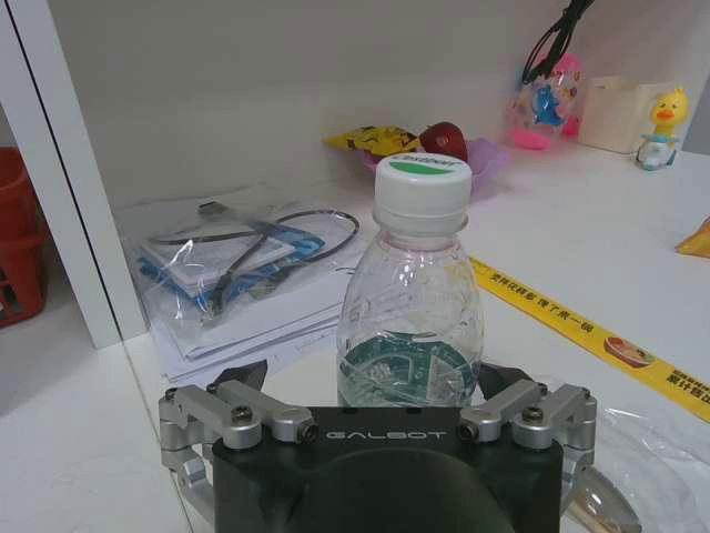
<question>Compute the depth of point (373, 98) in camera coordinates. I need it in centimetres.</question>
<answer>~67.5 centimetres</answer>
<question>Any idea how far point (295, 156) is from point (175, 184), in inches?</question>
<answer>~6.9 inches</answer>
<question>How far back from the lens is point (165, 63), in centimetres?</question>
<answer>~49.8 centimetres</answer>
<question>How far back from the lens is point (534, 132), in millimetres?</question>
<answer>~817 millimetres</answer>
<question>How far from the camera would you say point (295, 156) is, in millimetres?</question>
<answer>~640 millimetres</answer>
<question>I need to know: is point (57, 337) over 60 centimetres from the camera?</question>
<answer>nope</answer>
